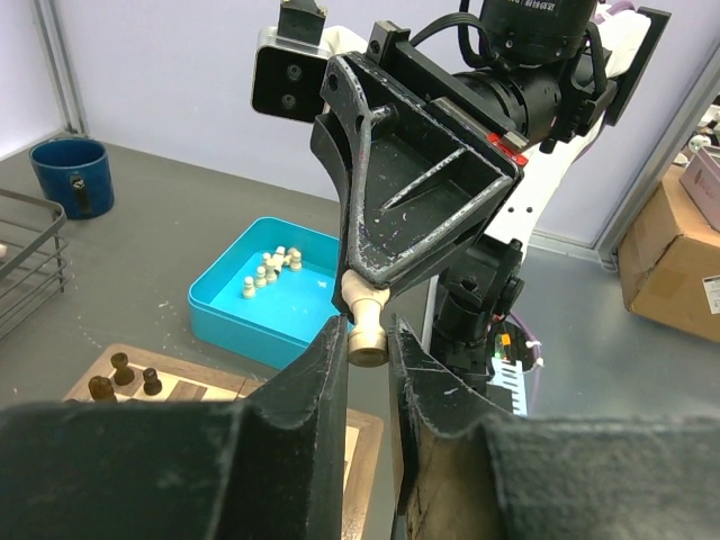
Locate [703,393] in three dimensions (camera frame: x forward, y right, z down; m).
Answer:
(0.560, 0.435, 0.158)

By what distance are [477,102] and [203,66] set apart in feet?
2.236

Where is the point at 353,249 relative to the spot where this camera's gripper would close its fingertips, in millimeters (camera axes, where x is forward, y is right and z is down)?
(-2, -5, -26)

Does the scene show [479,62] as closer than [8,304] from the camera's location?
Yes

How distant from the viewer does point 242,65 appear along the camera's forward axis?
0.714 m

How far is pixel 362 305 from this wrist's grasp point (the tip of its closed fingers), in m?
0.011

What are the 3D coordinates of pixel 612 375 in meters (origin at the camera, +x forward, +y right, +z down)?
(0.558, 0.316, 0.134)

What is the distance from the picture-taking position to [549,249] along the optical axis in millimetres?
771

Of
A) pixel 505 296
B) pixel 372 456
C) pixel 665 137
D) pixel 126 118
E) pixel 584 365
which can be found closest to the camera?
pixel 372 456

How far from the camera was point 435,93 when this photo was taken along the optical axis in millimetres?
200

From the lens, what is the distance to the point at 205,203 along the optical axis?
70.3cm

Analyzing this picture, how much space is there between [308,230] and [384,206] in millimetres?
436

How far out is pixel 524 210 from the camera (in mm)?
462

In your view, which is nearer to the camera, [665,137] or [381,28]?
[381,28]

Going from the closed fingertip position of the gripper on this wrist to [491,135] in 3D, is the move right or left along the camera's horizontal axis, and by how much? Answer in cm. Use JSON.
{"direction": "right", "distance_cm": 5.2}

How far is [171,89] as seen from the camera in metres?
0.765

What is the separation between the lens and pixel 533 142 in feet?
0.845

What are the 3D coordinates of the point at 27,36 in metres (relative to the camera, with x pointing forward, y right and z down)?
(0.716, -0.556, -0.385)

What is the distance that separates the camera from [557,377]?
540 millimetres

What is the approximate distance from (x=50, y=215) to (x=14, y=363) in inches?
10.38

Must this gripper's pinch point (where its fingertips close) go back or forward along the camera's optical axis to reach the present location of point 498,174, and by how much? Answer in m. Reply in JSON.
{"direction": "forward", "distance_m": 0.029}

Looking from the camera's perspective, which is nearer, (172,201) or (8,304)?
(8,304)

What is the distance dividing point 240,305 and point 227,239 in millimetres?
141

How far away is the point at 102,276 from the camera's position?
1.778 feet

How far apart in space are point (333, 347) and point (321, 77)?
181mm

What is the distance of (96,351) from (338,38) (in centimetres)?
40.8

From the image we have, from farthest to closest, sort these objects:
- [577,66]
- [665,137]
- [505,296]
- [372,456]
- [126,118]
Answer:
[126,118] → [665,137] → [505,296] → [372,456] → [577,66]
